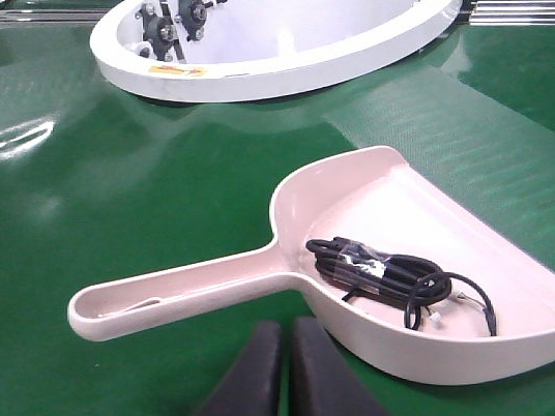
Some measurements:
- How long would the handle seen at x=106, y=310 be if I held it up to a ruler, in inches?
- Approximately 4.9 in
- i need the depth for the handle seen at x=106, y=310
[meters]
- Approximately 0.274 m
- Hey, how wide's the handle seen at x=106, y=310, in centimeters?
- Approximately 2.9 cm
